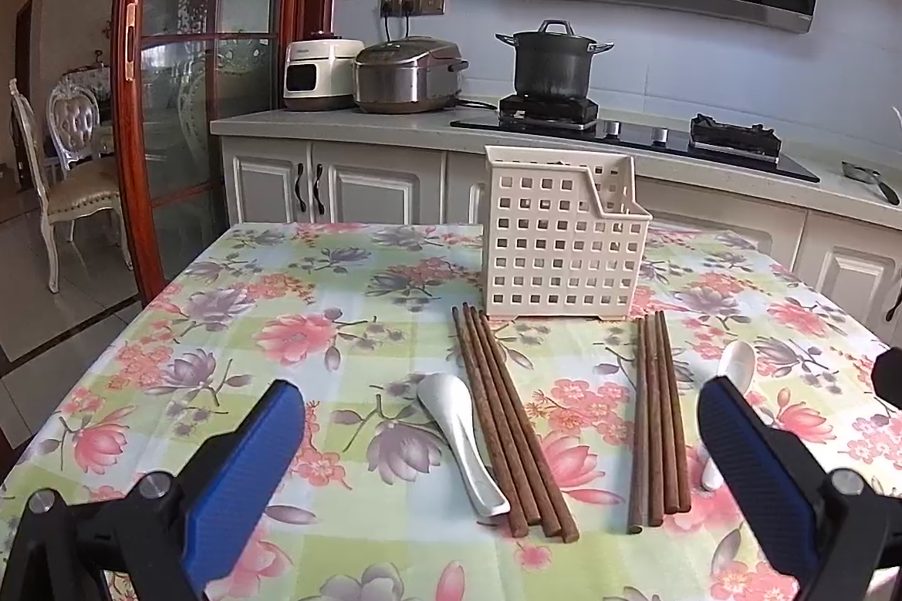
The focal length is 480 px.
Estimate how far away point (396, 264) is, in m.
0.546
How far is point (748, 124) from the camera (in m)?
1.253
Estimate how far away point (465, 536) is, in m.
0.222
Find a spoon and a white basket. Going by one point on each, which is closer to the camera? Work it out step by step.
Spoon: pixel (441, 392), depth ≈ 31.0 cm
White basket: pixel (565, 225), depth ≈ 41.1 cm
Compare the depths: 31.0 < 41.1
Closer to the camera: spoon
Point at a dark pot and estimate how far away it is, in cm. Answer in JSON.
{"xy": [552, 62], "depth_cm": 105.7}
